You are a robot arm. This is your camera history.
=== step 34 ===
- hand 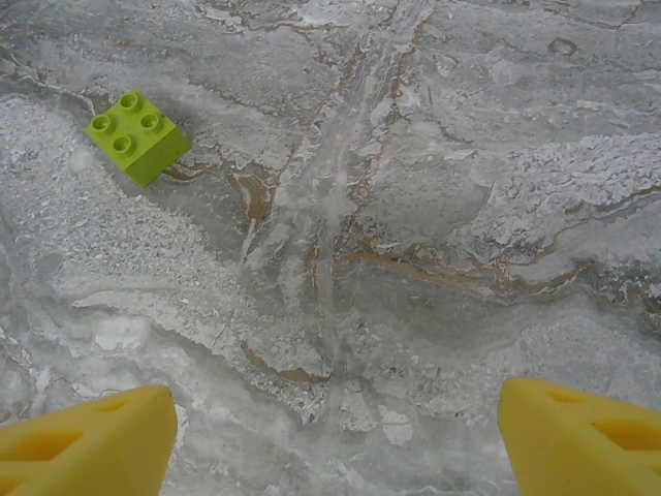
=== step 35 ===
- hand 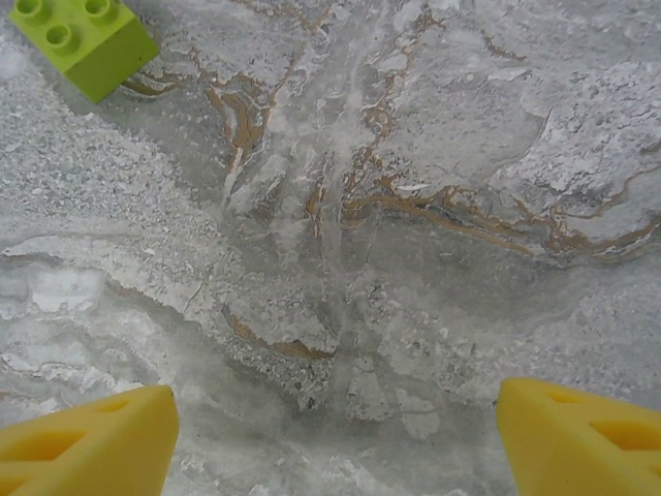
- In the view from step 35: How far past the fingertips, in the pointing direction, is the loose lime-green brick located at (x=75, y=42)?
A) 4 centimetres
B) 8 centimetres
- B
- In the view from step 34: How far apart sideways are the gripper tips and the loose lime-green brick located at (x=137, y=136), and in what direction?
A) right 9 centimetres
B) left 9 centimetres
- B
